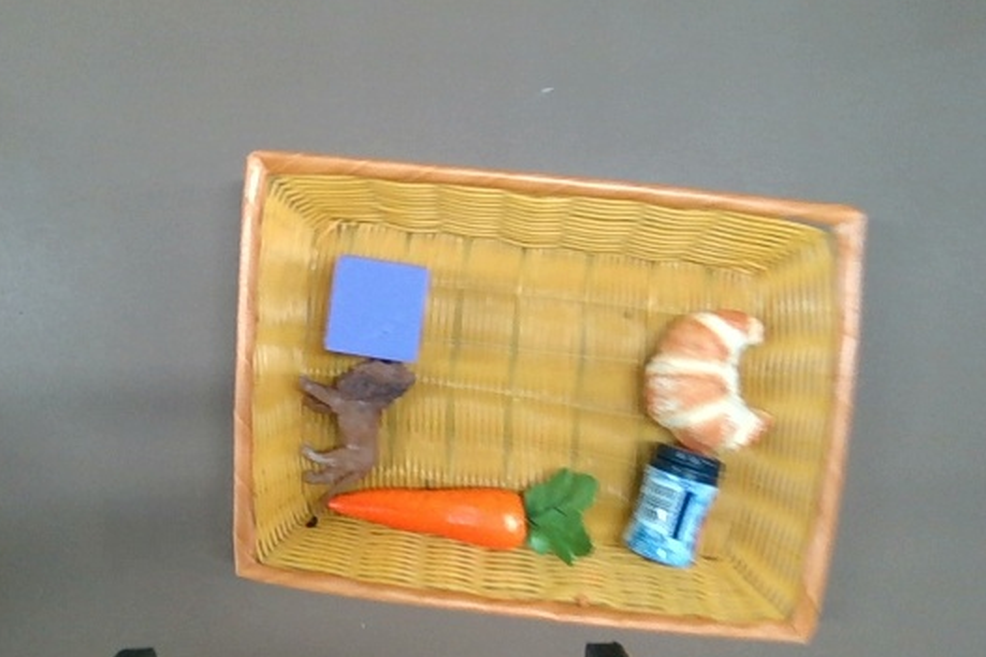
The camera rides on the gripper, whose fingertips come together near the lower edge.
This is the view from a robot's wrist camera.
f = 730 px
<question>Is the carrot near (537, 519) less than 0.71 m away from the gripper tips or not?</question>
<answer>Yes</answer>
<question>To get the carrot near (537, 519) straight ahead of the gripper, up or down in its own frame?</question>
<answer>Down</answer>
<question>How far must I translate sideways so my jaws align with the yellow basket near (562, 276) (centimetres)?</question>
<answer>Right by 11 cm</answer>
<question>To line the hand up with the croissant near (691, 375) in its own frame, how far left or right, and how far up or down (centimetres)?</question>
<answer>Right by 19 cm / up by 3 cm</answer>
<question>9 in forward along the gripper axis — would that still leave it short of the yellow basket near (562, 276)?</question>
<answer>Yes</answer>
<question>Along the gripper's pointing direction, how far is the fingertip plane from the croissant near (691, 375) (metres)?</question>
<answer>0.32 m</answer>
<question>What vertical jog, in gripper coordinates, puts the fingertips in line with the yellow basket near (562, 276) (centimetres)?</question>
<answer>Up by 10 cm</answer>
